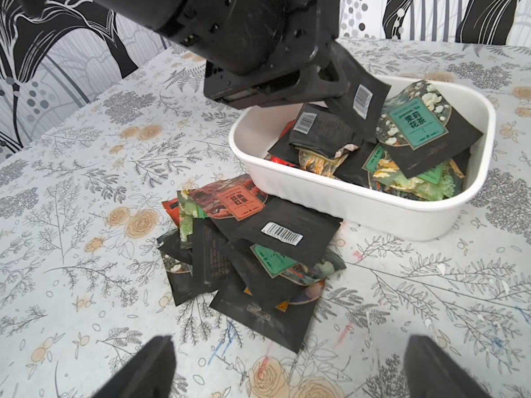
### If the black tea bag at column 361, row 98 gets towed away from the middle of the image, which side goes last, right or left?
left

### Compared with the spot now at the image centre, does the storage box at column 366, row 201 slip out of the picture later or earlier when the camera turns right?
later

